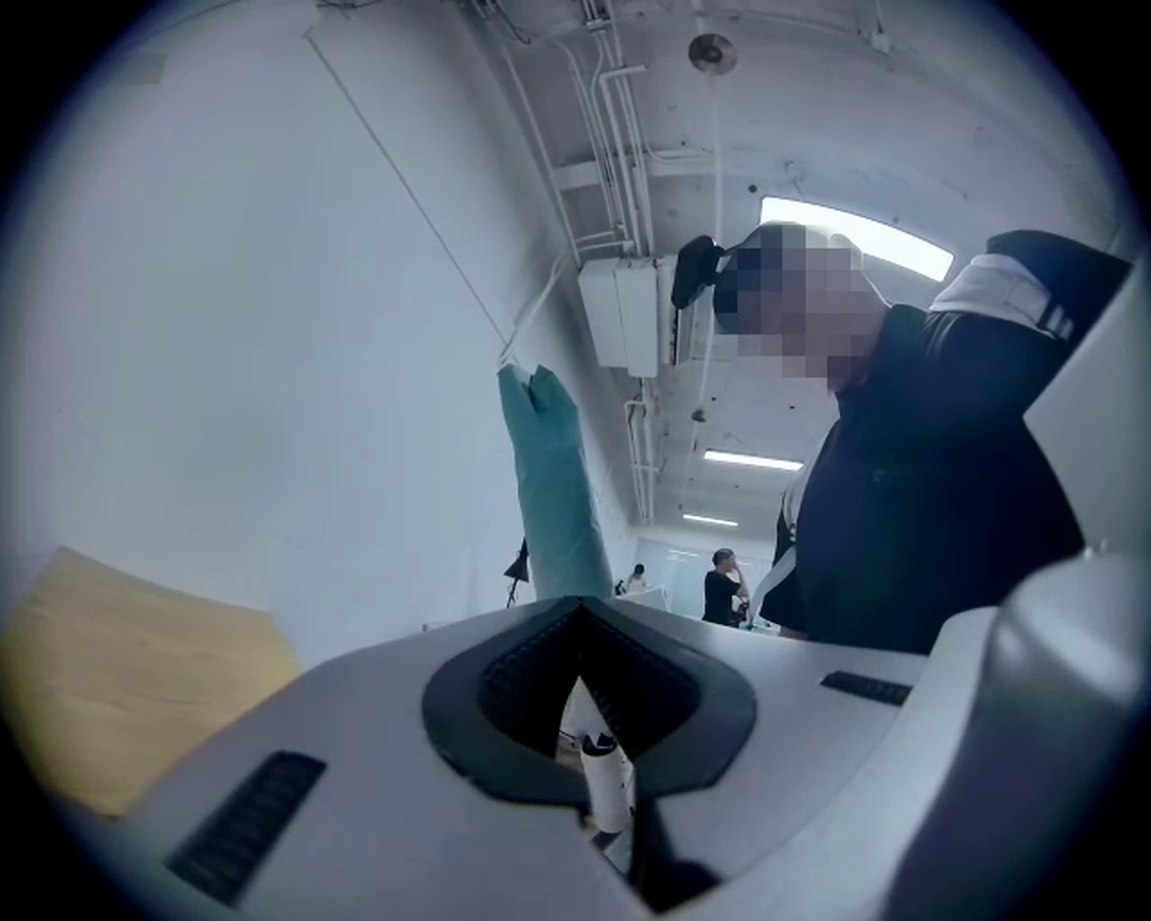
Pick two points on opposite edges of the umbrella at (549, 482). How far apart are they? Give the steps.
Real span ~ 5.8 cm
Opposite edges: (518, 488), (587, 476)
Span in the image = sqrt((587 - 518)**2 + (488 - 476)**2) = 70 px
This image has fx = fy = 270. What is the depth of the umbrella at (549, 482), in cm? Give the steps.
Depth = focal length * real span / span in the image = 270 * 5.8 / 70 = 22.4 cm
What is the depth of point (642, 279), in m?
1.491
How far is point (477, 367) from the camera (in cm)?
119.5
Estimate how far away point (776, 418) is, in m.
3.272
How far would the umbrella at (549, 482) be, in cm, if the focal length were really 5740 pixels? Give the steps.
Depth = focal length * real span / span in the image = 5740 * 5.8 / 70 = 475.6 cm
